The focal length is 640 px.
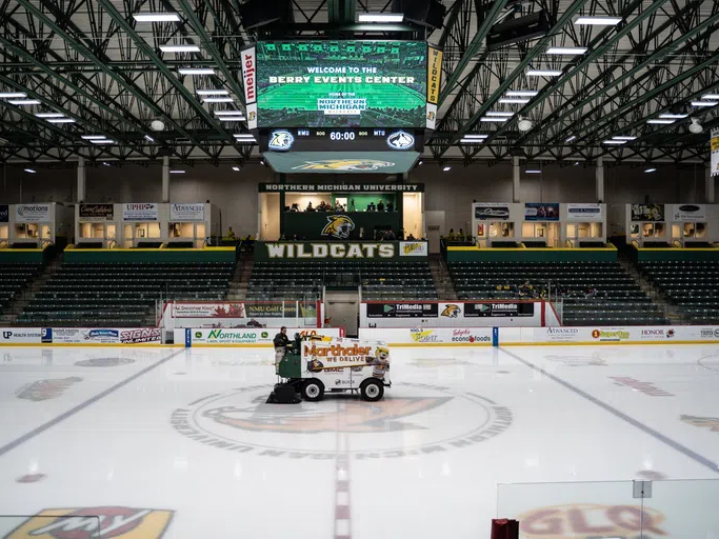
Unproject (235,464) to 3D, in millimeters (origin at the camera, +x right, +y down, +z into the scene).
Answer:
(-1694, 2663, 8737)

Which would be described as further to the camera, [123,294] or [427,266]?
[427,266]

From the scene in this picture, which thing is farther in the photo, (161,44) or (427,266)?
(427,266)

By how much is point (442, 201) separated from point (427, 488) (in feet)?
103

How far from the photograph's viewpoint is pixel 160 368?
57.1 ft

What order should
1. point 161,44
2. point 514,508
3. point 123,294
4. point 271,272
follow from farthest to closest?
1. point 271,272
2. point 123,294
3. point 161,44
4. point 514,508

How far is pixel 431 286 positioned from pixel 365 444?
1743 centimetres

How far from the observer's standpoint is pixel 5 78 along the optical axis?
59.2 feet

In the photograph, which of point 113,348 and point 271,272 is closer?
point 113,348

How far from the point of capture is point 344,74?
12857mm

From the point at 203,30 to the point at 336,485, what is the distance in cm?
1118

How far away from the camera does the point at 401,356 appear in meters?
20.1

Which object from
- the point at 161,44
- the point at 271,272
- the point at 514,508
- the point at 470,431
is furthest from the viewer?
the point at 271,272

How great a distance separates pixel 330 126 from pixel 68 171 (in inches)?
1170

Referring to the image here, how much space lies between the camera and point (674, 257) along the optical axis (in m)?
35.7

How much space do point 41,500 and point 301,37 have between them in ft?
31.8

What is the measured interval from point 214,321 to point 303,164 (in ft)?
32.3

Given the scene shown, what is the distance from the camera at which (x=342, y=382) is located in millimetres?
12997

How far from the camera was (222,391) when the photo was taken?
1424cm

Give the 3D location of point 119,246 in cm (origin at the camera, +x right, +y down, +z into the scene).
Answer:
(-1301, -123, 3465)

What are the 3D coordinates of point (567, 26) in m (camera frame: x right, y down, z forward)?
(6.12, -7.12, 18.94)

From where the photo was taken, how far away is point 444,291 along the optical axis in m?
27.4

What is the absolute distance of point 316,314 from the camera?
23.9 meters
